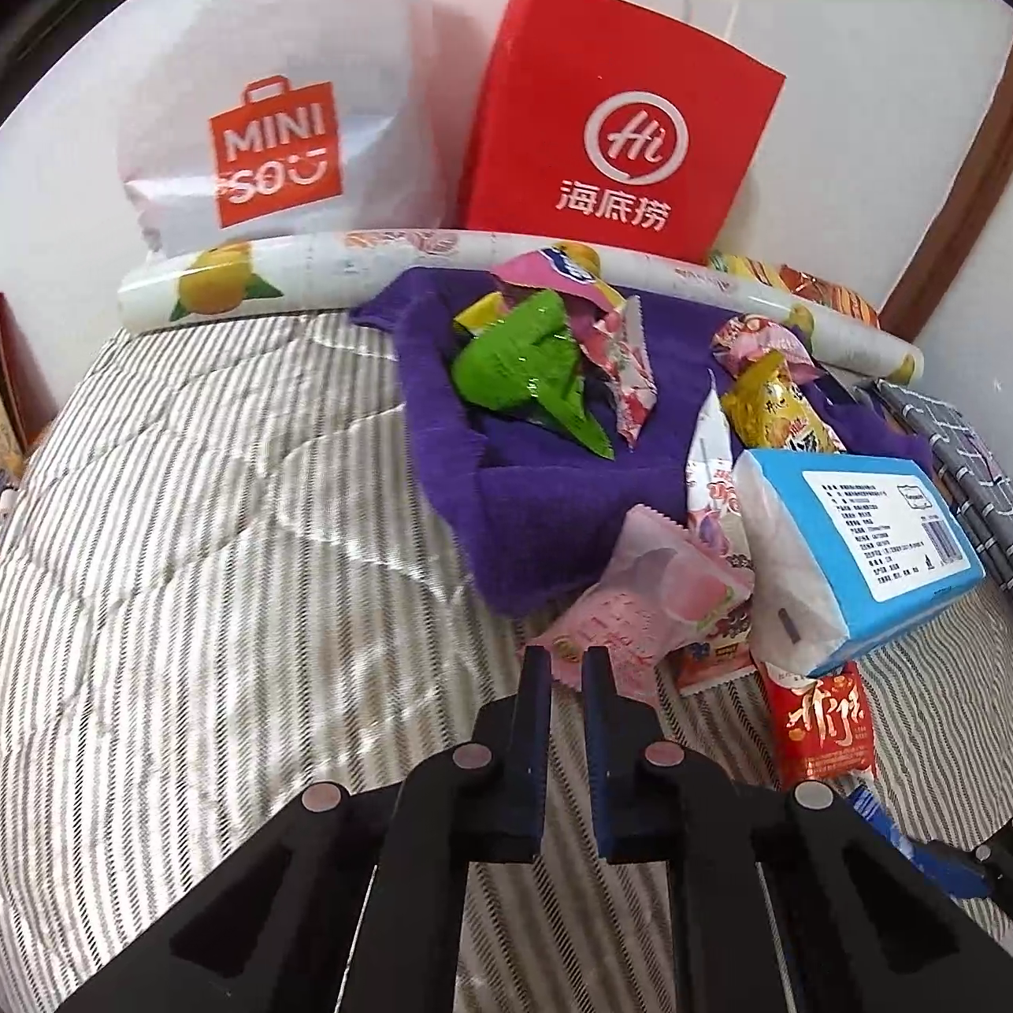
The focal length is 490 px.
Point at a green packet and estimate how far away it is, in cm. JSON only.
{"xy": [525, 358], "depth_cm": 20.9}
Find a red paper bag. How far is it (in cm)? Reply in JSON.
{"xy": [608, 124], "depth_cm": 26.1}
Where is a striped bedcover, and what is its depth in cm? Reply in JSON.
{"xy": [231, 607], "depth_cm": 14.7}
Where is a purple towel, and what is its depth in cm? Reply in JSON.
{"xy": [533, 507], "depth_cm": 16.7}
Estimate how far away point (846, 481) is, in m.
0.19
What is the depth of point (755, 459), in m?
0.18
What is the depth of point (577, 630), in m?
0.16
